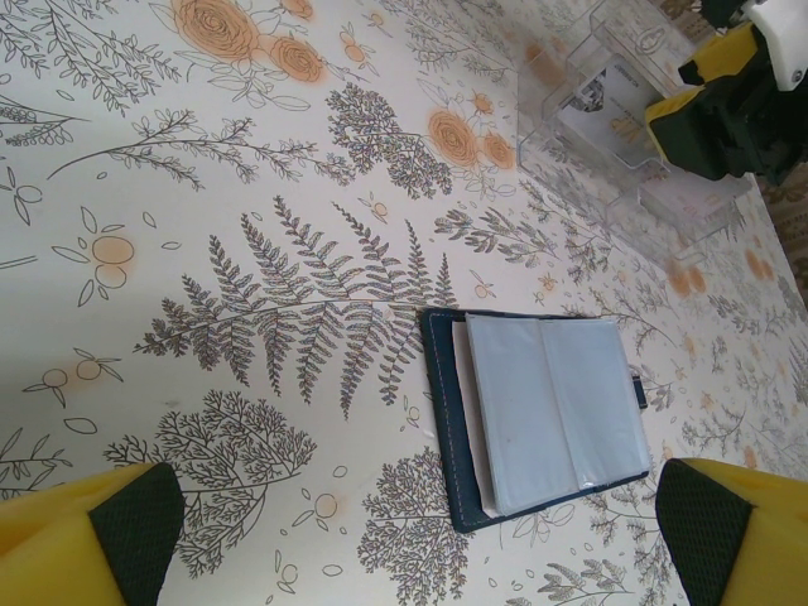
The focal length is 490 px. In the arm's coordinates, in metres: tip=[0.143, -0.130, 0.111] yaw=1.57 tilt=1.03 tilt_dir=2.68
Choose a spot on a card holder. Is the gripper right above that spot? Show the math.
Card holder: at (543, 423)
Where the gripper would land: (240, 503)
Gap right in the picture ≈ 0.148 m
Gap up in the picture ≈ 0.041 m
Picture right, in the arm's axes = (cos(yaw), sin(yaw)) = (cos(1.57), sin(1.57)) = (0.001, 1.000)
Picture up, in the arm's axes = (-sin(yaw), cos(yaw)) = (-1.000, 0.001)
Move = gap right × picture right + gap up × picture up = 0.148 × (0.001, 1.000) + 0.041 × (-1.000, 0.001) = (-0.041, 0.148) m
Goal = tip + move = (0.143, -0.130) + (-0.041, 0.148) = (0.102, 0.018) m
Length of the move = √((-0.041)² + 0.148²) = 0.154 m
Lined up (within 0.02 m)? 0.154 ≥ 0.02, so no
